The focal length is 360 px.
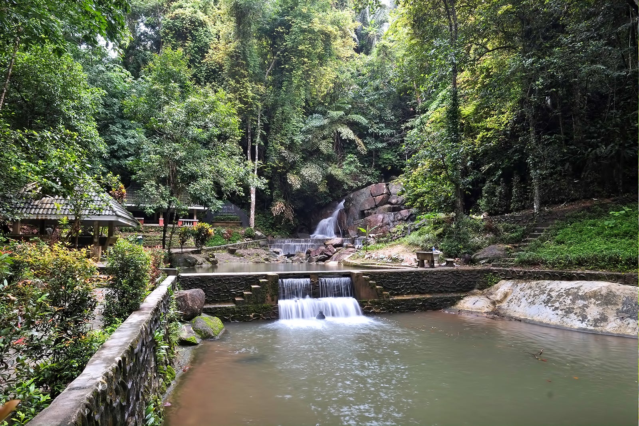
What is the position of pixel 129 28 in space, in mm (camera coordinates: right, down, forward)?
(-13656, -13254, 25891)

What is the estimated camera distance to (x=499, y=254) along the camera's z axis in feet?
37.1

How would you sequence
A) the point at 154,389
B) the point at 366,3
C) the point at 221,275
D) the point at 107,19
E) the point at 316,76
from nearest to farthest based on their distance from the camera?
the point at 154,389 → the point at 107,19 → the point at 221,275 → the point at 366,3 → the point at 316,76

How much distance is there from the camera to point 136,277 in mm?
4344

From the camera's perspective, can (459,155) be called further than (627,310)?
Yes

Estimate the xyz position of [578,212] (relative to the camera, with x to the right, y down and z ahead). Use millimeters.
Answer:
(8711, -34, 12109)

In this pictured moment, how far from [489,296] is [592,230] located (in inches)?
151

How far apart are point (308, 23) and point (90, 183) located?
70.9 ft

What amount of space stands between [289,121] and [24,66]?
16.8 m

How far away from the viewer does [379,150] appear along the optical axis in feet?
95.2

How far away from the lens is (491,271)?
34.3ft

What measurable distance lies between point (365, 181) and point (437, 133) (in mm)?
13106

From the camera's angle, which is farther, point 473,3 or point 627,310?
point 473,3

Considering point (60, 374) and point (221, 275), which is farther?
point (221, 275)

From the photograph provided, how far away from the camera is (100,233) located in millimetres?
14688

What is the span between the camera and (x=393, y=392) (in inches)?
189

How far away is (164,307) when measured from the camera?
5363 millimetres

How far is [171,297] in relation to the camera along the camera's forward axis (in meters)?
6.36

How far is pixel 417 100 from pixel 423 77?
1113 centimetres

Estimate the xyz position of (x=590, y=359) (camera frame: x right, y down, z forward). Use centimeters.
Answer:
(444, 240, 589)

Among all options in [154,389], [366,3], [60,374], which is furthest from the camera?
[366,3]

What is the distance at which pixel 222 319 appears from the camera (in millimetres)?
8531

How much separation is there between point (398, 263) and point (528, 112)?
7.35m
